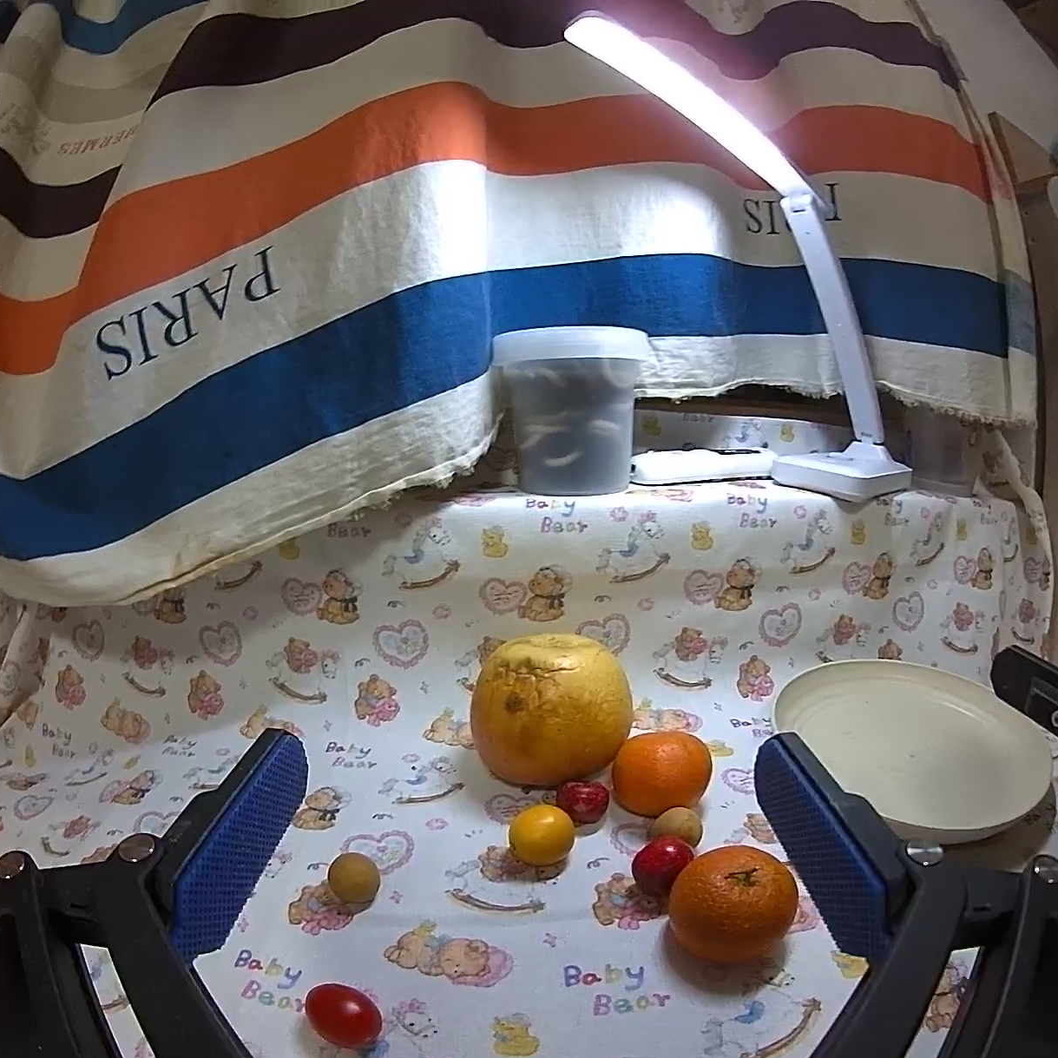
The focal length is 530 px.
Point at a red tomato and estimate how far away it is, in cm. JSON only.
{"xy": [344, 1016], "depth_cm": 12.3}
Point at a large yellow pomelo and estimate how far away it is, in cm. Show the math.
Location: (551, 699)
Edges: (470, 709), (632, 709)
Size in the image = 632 − 470 = 162 px
Actual size ≈ 8.3 cm
Distance = focal length × actual size / size in the image = 530 × 8.3 / 162 = 27.2 cm
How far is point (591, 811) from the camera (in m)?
0.24
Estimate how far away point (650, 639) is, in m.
0.35
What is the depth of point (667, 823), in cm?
21.6
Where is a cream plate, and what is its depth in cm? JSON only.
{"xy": [946, 761], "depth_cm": 23.9}
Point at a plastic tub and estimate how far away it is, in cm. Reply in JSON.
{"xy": [570, 377], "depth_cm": 31.0}
